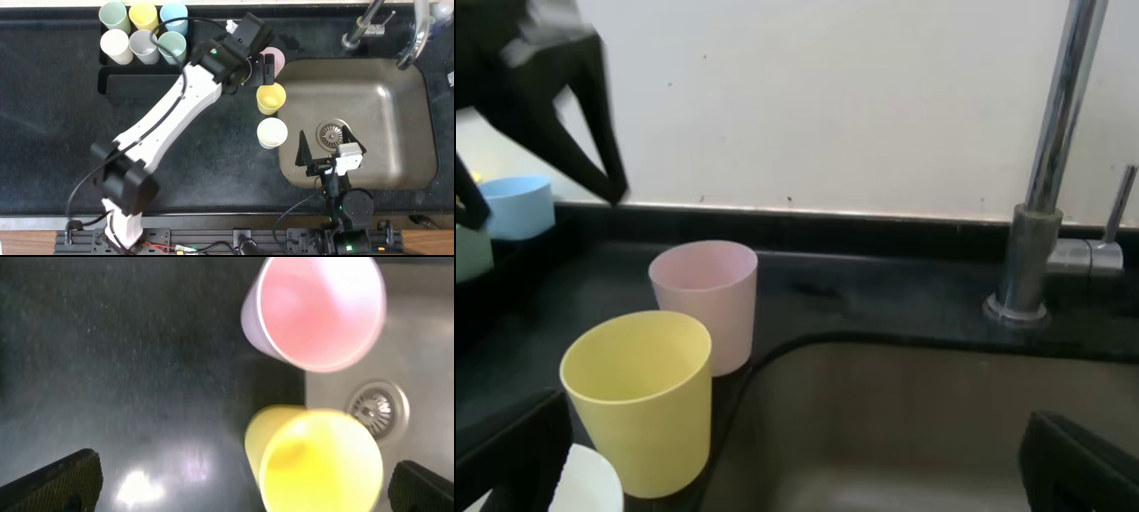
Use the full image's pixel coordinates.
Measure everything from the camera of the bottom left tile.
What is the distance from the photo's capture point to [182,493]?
0.809 ft

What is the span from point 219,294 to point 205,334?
34mm

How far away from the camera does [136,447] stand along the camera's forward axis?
0.237 m

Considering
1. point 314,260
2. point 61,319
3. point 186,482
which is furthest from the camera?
point 186,482

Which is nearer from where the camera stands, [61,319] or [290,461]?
[61,319]

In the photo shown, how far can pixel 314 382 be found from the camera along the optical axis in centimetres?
26.6

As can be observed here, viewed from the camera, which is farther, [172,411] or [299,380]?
[299,380]

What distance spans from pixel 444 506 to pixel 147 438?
0.202 m

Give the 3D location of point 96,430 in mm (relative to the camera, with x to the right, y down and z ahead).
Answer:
(-98, 35, 230)

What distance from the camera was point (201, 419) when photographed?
0.247m

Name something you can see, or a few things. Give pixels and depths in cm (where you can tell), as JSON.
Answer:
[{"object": "pink cup", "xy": [321, 300]}, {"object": "yellow cup", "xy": [317, 474], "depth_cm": 22.3}]

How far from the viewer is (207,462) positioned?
0.250m

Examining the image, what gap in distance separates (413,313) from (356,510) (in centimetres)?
20.1

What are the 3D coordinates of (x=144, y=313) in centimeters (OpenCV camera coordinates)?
(-6.3, -5.4, 23.2)

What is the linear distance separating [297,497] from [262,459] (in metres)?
0.067

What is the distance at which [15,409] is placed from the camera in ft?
0.710

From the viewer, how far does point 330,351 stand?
18.6 cm

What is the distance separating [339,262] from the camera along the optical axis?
0.176 meters
